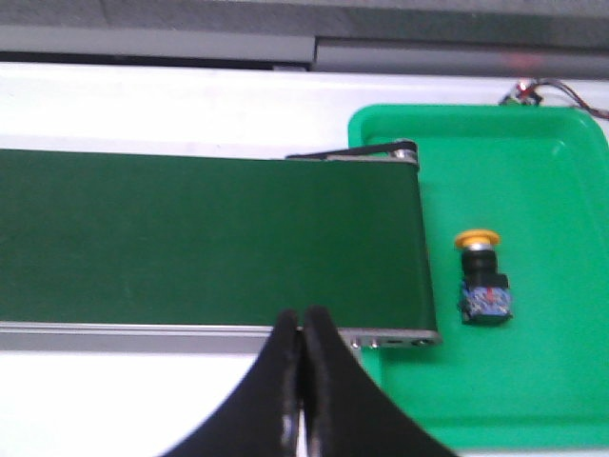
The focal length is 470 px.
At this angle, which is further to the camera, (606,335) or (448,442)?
(606,335)

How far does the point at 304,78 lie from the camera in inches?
21.54

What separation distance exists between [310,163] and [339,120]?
5.40 inches

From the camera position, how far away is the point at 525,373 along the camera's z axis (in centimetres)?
37.7

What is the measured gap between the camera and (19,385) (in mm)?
360

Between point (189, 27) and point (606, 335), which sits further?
point (189, 27)

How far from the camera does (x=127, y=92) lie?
0.522 metres

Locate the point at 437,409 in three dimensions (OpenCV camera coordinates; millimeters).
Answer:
(104, 147, 361)

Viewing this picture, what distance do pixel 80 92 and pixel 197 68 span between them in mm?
131

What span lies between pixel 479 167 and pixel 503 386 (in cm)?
22.0

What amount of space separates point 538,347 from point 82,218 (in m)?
0.378

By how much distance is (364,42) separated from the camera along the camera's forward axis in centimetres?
52.9

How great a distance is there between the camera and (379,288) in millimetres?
340

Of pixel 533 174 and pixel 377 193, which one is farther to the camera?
pixel 533 174

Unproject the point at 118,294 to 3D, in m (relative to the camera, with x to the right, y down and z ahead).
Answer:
(-0.128, 0.054, 0.329)

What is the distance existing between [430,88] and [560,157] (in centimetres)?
15.9

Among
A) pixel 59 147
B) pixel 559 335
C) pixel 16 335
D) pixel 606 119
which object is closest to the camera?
pixel 16 335

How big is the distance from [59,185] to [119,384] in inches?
6.40

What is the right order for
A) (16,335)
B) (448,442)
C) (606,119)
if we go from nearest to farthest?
(448,442) < (16,335) < (606,119)

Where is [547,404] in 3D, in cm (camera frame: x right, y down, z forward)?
(19.0, 14.4, 36.5)

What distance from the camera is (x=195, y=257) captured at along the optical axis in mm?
347

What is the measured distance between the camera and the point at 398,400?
14.32 inches

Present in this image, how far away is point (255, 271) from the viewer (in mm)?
343
